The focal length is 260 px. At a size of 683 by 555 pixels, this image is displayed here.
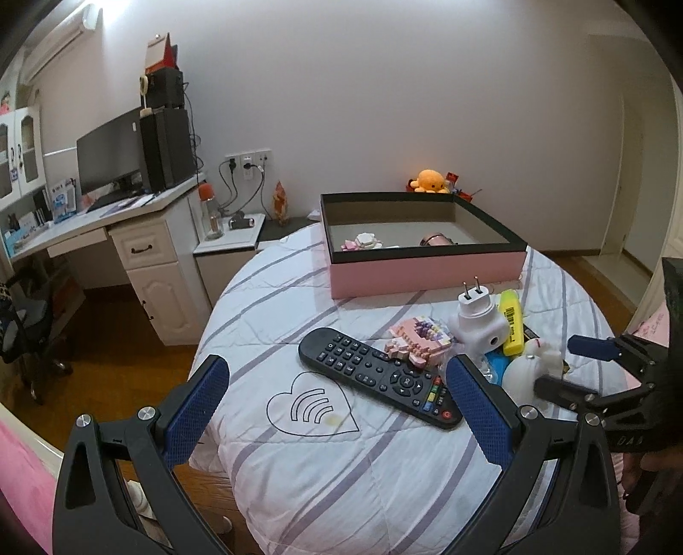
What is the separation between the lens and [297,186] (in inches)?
52.71

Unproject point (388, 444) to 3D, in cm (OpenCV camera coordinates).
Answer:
(3.8, 11.5, 15.8)

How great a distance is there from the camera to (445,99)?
3.689 feet

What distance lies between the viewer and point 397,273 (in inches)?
11.66

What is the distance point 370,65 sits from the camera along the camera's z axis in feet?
3.300

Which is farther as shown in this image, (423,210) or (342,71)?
(342,71)

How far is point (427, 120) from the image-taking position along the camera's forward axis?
3.919 feet

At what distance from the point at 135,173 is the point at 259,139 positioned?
70.9 cm

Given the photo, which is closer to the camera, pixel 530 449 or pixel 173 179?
pixel 530 449

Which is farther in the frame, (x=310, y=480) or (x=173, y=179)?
(x=173, y=179)

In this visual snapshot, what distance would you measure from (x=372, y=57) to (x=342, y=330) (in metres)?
1.404

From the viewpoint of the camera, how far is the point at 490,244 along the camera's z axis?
0.957ft

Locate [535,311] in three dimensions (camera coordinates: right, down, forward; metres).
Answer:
(0.254, 0.039, 0.261)

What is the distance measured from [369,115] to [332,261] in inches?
48.27

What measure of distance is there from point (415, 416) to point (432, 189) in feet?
4.154

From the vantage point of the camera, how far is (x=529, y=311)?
0.860ft

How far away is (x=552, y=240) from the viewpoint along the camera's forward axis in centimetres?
174.3

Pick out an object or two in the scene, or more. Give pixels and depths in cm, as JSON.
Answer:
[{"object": "pink box", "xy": [427, 273], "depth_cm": 30.1}, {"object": "black remote", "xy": [380, 376], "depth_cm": 20.0}]
